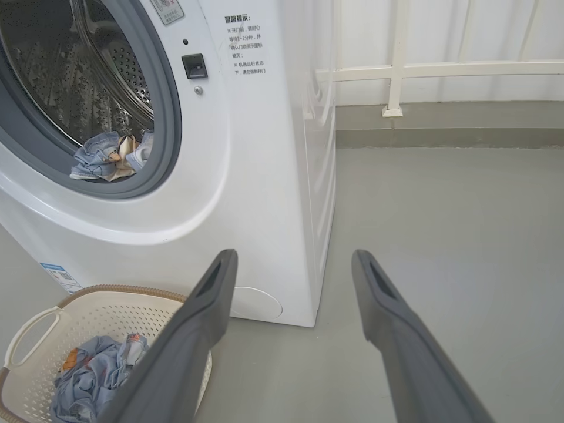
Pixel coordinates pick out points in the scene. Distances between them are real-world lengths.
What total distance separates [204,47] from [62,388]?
0.526m

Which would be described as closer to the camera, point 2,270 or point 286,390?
point 286,390

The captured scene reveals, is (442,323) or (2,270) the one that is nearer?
(442,323)

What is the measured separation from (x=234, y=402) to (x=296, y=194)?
0.346 m

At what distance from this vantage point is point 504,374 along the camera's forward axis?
419 millimetres

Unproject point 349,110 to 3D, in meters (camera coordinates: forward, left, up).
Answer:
(1.120, -0.261, 0.392)

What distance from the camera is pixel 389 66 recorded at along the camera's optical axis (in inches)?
36.34

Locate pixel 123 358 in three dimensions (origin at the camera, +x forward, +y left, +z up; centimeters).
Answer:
(46.2, 25.2, -23.4)

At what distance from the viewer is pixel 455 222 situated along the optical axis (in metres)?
0.680

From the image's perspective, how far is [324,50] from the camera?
16.46 inches

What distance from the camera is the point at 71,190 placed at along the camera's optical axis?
433mm

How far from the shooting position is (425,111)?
3.394 feet

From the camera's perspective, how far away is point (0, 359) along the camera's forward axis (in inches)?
21.75

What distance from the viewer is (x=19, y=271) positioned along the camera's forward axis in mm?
758

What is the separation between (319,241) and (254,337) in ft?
0.701

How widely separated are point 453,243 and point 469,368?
275 mm

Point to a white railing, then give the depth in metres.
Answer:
(467, 69), 0.883 metres

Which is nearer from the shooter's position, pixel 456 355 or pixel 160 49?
pixel 160 49
